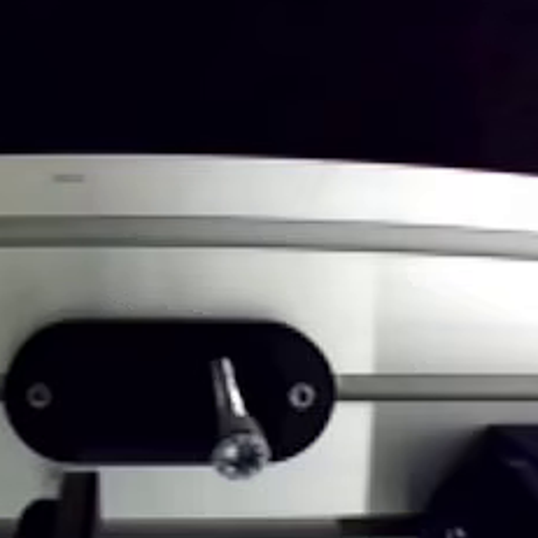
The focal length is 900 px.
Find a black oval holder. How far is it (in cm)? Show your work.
Position in the image: (112, 401)
Edges: (3, 392), (334, 392)
Size in the image = 334 - 3 = 331 px
True size ≈ 10.4 cm
Depth = focal length × true size / size in the image = 900 × 10.4 / 331 = 28.3 cm
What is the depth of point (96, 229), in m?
0.281
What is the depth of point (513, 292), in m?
0.284
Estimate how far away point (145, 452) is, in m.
0.280
